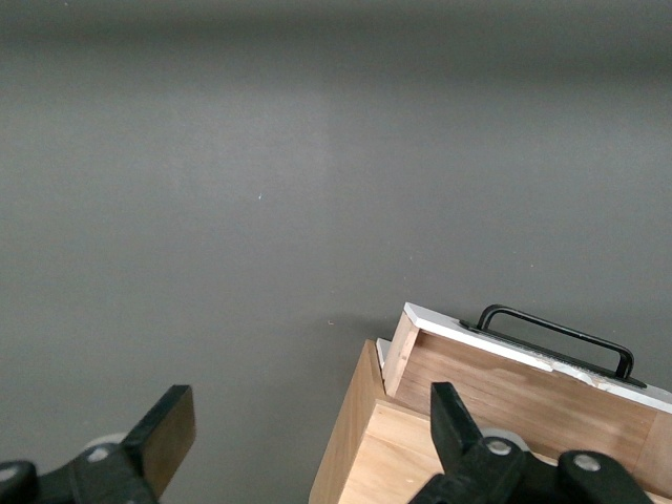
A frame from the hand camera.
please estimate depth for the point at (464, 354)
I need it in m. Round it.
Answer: roughly 0.45 m
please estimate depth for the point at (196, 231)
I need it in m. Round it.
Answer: roughly 0.58 m
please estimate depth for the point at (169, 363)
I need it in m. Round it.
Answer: roughly 0.60 m
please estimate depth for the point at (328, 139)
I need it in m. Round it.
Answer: roughly 0.56 m
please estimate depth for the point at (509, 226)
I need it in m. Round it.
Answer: roughly 0.57 m
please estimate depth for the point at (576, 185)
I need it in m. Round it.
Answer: roughly 0.56 m
